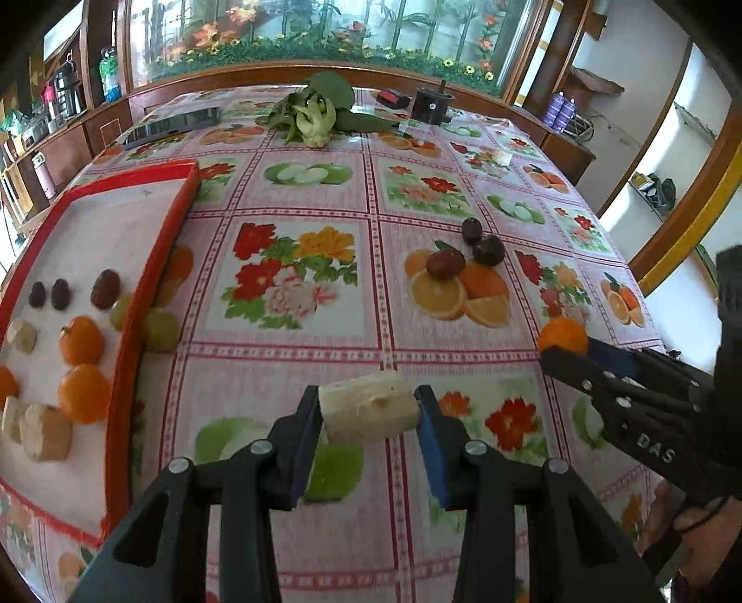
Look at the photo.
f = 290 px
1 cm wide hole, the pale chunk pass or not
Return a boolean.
False

